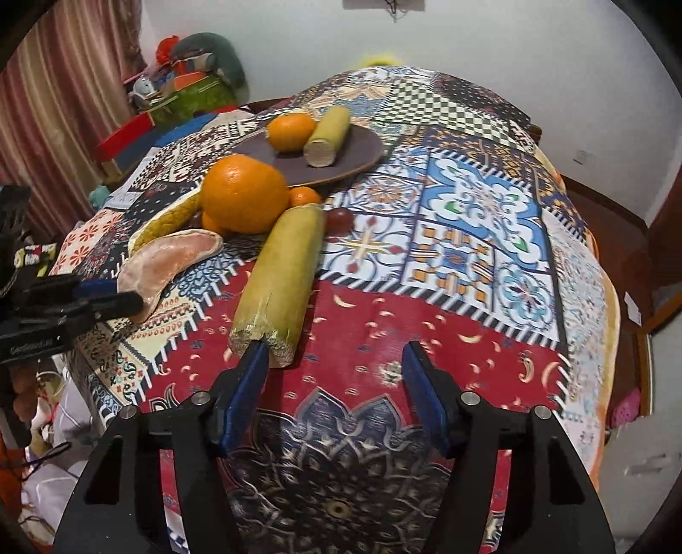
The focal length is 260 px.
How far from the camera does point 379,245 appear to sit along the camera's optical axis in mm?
184

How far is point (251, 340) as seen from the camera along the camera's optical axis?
11.2 centimetres

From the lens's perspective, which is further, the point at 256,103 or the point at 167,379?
the point at 256,103

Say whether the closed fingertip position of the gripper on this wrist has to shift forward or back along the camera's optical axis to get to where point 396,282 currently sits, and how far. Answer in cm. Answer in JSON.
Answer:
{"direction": "forward", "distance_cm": 3.2}

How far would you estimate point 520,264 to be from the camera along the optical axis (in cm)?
17.8

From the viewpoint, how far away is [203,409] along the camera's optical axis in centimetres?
6.6

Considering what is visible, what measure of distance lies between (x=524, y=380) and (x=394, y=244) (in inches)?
5.09

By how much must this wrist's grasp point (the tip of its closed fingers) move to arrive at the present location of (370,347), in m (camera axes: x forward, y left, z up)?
(0.006, -0.019, 0.003)

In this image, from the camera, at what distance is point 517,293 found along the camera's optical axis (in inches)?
6.17

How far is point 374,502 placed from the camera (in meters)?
0.09

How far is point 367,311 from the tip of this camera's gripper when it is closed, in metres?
0.03

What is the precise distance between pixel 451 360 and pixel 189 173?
355mm

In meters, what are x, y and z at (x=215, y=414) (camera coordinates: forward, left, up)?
(0.066, 0.035, -0.039)

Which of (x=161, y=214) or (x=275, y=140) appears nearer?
(x=161, y=214)

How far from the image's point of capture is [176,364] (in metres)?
0.13

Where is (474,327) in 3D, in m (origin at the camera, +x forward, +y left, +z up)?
(0.141, -0.084, -0.027)

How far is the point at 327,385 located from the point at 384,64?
151.8 centimetres

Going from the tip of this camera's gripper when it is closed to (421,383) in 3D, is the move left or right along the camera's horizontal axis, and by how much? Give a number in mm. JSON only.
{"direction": "right", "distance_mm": 29}

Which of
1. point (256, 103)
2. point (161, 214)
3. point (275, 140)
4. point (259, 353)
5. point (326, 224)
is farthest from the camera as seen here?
point (256, 103)

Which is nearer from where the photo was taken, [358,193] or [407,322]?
[407,322]

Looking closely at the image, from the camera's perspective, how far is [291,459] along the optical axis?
0.10m

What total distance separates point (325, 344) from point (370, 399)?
0.04 m

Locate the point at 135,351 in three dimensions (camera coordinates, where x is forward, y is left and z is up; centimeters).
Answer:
(13.8, 13.4, -4.7)

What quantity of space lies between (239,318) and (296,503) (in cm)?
9.5

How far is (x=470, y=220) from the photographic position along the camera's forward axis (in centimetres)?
19.6

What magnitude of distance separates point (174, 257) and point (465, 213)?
0.787 feet

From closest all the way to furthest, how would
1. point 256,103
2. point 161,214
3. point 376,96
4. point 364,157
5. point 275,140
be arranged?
point 161,214
point 364,157
point 275,140
point 376,96
point 256,103
